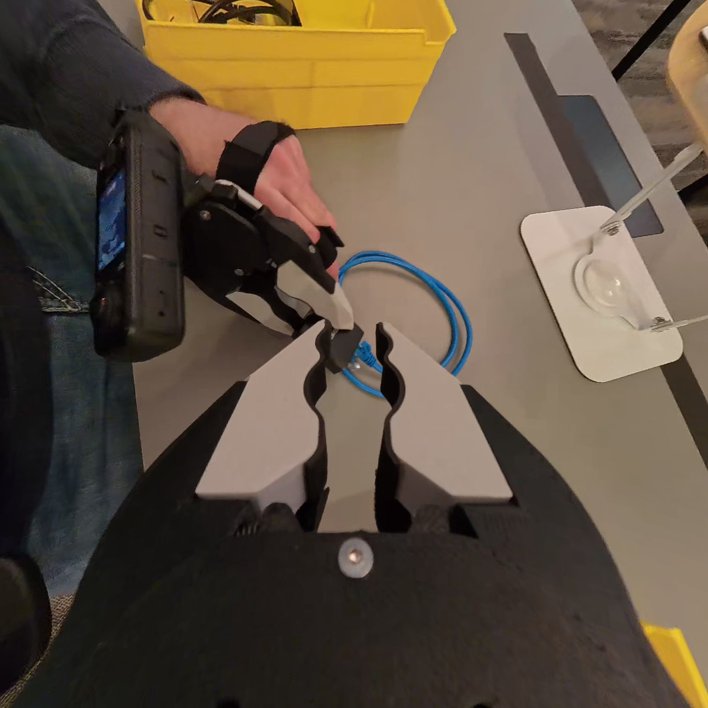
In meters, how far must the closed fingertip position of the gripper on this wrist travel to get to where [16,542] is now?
0.315

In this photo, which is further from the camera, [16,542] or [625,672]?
[16,542]

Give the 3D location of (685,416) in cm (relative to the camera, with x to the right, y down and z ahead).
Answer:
(39.8, 7.5, 35.6)

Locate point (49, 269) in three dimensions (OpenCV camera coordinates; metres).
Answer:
(-0.281, -0.078, 0.274)

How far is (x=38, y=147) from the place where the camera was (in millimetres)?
302

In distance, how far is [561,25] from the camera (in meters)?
0.514

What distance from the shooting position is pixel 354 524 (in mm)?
265

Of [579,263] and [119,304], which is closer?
[119,304]

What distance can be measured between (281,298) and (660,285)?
50.2 cm

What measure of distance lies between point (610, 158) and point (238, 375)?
0.613 m

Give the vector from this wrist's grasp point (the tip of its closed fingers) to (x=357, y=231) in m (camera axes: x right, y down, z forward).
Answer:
(0.004, -0.127, 0.188)

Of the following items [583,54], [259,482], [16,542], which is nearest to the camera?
[259,482]

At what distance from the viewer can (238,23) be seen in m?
0.365

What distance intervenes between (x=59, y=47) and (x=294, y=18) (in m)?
0.259

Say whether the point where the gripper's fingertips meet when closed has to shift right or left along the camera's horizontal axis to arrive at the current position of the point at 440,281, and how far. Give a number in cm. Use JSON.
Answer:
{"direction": "right", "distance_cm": 10.0}

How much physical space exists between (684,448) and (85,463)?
619 mm

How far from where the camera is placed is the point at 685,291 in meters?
0.408

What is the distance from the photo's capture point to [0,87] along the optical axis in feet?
0.565

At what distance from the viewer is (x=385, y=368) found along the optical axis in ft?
0.348

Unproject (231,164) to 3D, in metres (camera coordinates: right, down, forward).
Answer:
(-0.072, -0.111, 0.175)

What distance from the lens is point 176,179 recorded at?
0.153 meters

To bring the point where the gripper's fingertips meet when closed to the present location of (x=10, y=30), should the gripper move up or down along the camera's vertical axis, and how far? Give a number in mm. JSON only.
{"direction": "up", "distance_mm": 155}

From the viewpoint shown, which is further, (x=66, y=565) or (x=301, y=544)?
(x=66, y=565)

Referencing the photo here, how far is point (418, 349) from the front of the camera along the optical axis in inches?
4.39

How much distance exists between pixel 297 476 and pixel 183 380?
246 mm

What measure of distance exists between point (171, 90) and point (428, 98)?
0.372 m

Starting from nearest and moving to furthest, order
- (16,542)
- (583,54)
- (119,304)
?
(119,304) < (16,542) < (583,54)
